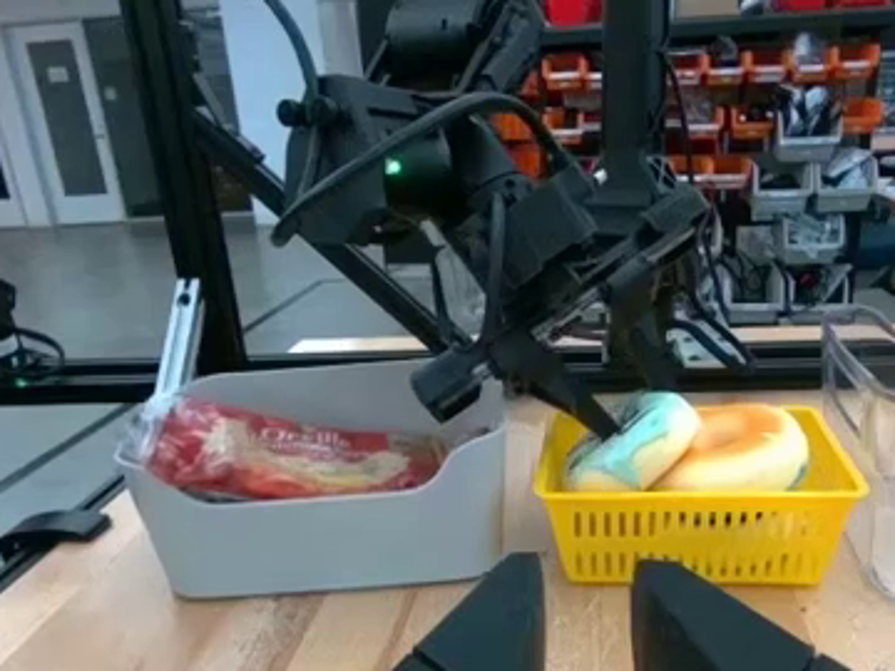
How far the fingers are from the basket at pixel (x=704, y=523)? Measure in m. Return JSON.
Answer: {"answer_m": 0.279}
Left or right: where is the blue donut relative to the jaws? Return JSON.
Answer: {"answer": "right"}
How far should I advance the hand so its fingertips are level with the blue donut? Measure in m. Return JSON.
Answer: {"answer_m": 0.269}
